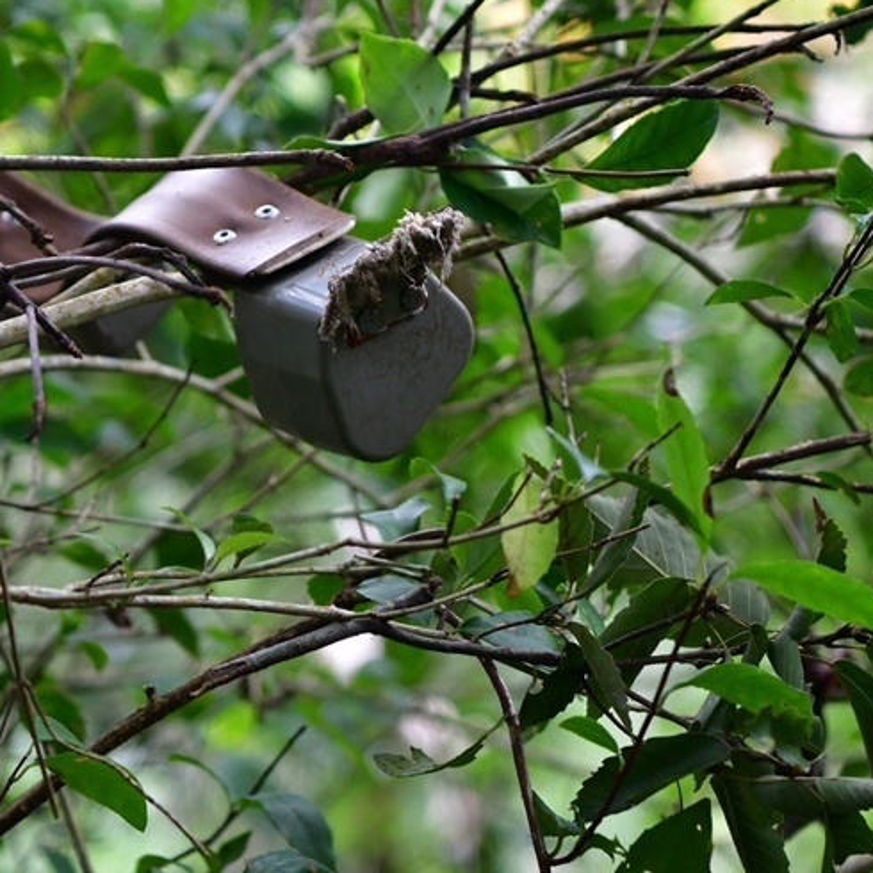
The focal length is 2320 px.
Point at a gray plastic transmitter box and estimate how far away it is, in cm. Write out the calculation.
Location: (357, 366)
Edge pixels: (236, 337), (462, 369)
Size in the image = sqrt((462 - 236)^2 + (369 - 337)^2) = 228 px
Real size: about 6.2 cm
Distance from the camera = focal length * real size / size in the image = 2320 * 6.2 / 228 = 63.1 cm
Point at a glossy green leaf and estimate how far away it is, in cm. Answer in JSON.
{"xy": [825, 594], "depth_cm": 58.3}
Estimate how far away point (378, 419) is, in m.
0.63
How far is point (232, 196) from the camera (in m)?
0.66
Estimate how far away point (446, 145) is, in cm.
62.4
